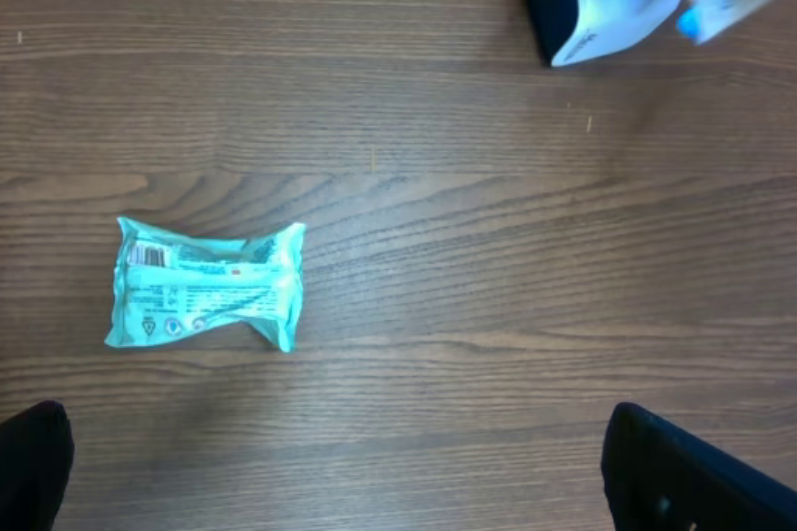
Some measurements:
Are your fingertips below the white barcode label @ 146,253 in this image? Yes.
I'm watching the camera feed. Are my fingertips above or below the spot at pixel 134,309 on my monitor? In the photo, the fingertips are below the spot at pixel 134,309.
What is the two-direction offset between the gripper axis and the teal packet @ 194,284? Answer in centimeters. It's 8.6 cm left and 8.6 cm down.
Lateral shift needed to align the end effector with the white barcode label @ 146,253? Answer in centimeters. Roughly 11.7 cm left.
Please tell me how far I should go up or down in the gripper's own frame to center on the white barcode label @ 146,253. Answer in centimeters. It's 7.0 cm down.
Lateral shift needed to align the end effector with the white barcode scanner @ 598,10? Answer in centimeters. Roughly 18.6 cm right.
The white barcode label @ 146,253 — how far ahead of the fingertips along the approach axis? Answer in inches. It's 8.6 in.
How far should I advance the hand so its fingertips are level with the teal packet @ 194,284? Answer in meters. About 0.207 m.
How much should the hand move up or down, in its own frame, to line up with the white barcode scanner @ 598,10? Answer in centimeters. It's 7.1 cm up.
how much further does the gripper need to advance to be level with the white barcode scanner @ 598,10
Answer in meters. That'd be 0.316 m.
